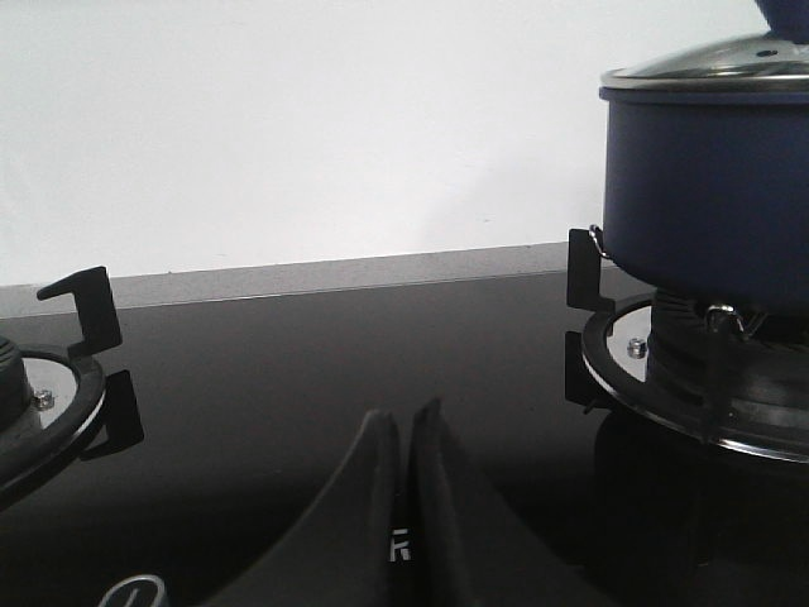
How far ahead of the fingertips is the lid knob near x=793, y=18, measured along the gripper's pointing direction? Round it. ~7 inches
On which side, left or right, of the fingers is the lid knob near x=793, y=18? Right
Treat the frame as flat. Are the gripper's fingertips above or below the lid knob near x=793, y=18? Below
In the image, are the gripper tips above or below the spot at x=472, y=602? Above
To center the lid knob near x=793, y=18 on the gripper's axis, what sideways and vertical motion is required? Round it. Right by 7 inches / up by 3 inches
